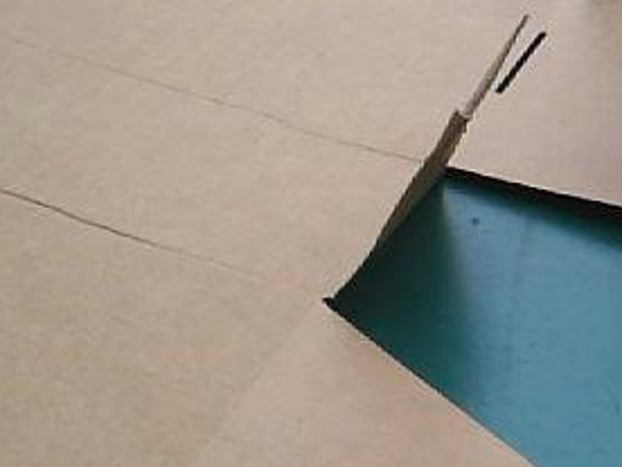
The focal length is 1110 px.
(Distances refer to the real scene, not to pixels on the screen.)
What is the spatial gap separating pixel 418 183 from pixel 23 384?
0.498 feet

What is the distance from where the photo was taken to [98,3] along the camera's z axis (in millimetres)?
550

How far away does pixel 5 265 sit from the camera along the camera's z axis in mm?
403

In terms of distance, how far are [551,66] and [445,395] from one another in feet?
0.686

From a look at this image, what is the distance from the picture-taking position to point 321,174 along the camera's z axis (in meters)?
0.445

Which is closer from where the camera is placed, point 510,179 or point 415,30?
point 510,179

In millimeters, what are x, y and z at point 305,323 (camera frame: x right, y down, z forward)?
(-2, 31, 379)

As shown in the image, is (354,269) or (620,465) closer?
(620,465)

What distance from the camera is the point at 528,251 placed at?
1.341 feet

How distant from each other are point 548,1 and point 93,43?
0.220 m

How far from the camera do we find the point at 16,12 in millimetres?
543

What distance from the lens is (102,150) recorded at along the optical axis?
0.457 metres

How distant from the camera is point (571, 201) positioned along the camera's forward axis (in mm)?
432

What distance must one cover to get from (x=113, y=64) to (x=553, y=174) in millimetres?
202

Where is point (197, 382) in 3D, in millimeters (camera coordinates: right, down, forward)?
(-37, 48, 358)

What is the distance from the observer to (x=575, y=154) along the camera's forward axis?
1.490 ft

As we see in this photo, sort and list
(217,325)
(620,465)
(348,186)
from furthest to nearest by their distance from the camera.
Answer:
(348,186), (217,325), (620,465)

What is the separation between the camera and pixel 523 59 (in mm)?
511

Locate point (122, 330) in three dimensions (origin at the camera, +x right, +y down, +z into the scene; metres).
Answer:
(-0.063, 0.033, 0.377)

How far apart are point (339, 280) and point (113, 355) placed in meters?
0.083

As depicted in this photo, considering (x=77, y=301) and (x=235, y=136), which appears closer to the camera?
(x=77, y=301)

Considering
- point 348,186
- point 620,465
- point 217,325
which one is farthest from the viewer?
point 348,186
